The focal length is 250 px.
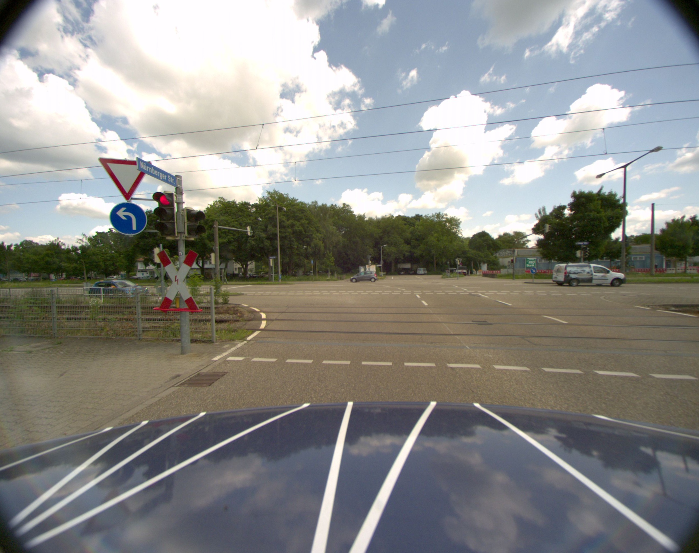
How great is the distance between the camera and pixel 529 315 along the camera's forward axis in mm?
8457

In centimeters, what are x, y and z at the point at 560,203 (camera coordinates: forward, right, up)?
(3680, 3139, 1132)

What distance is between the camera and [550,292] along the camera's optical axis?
14919mm

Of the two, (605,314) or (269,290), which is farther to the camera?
(269,290)

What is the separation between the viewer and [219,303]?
45.2ft

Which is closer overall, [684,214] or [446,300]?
[446,300]

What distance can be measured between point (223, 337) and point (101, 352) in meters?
2.51

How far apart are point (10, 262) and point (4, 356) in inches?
3206

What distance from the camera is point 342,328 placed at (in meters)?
7.53

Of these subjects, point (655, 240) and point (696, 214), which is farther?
point (696, 214)

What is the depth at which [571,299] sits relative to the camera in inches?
465

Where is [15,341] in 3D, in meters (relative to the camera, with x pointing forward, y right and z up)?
(6.59, -9.00, -1.66)

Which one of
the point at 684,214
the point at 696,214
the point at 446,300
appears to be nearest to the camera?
the point at 446,300

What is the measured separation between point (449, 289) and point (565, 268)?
383 inches

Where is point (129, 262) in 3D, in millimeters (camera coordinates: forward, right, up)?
(55762, -50229, 3916)

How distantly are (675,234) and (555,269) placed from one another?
1213 inches

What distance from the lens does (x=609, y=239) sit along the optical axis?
39.7 meters

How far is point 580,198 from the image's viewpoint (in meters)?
31.8

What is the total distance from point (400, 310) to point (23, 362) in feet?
32.6

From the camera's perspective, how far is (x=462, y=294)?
1483cm

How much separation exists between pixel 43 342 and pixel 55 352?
1335mm

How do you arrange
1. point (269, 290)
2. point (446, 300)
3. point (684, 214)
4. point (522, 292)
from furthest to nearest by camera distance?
point (684, 214) → point (269, 290) → point (522, 292) → point (446, 300)

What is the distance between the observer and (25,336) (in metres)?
6.94
